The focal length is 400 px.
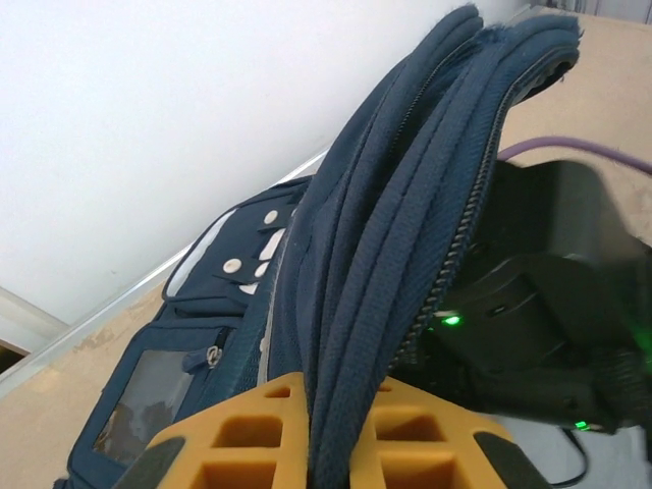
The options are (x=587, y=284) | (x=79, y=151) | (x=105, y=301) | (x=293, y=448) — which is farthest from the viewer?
(x=105, y=301)

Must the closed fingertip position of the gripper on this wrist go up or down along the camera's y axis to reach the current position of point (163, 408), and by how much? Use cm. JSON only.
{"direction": "down", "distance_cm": 8.6}

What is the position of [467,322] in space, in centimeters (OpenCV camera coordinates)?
(4.2, 2.3, 11.4)

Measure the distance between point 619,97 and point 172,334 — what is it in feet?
1.740

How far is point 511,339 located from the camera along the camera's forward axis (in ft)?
0.384

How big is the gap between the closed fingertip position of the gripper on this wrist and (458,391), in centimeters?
7.5

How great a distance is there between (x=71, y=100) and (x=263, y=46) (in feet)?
0.739

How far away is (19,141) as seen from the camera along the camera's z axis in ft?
1.347

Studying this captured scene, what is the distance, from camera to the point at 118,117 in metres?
0.448

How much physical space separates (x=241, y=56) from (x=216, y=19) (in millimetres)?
51

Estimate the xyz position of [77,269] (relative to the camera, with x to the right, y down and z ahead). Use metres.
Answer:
(-0.329, 0.037, 0.532)

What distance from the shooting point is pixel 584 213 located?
0.101 metres

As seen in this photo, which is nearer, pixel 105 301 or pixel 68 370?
pixel 68 370

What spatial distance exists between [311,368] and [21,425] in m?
0.511

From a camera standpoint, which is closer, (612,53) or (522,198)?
(522,198)

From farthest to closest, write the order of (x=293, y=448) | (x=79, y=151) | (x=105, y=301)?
(x=105, y=301), (x=79, y=151), (x=293, y=448)

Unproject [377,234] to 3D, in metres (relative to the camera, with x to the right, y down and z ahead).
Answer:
(0.010, -0.001, 0.071)

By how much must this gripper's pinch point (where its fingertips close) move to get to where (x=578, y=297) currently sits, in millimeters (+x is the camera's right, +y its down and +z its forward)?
(65, -20, 7)

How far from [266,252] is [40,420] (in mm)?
329

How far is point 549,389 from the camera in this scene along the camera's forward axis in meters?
0.128

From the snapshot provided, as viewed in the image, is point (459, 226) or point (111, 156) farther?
point (111, 156)

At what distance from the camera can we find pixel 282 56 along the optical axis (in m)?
0.510

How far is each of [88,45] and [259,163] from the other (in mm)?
253

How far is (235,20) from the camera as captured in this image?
1.492 feet

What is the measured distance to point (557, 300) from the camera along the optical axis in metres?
0.104

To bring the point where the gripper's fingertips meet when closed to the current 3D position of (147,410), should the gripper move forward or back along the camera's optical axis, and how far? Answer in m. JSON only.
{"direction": "forward", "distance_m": 0.200}

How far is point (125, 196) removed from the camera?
50.7cm
